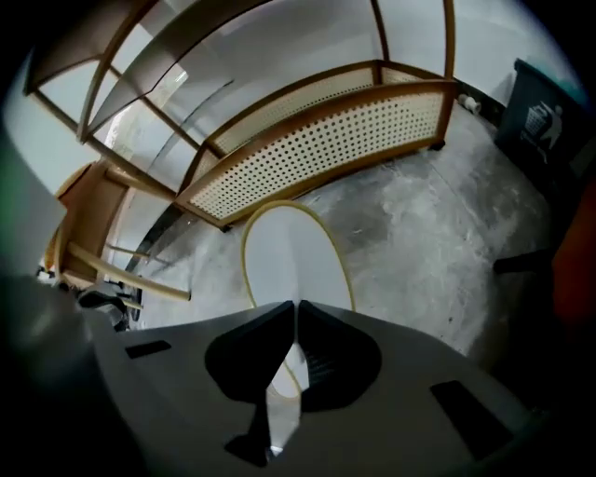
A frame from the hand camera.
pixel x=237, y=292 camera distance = 33.7 cm.
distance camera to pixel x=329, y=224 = 30.3 cm.
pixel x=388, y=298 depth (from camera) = 20.9 cm.
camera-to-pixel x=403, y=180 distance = 26.9 cm.
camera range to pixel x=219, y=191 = 27.8 cm.
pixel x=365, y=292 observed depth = 22.9 cm.
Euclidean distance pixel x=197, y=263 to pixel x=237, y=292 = 25.1 cm.
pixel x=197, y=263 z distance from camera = 45.5 cm.
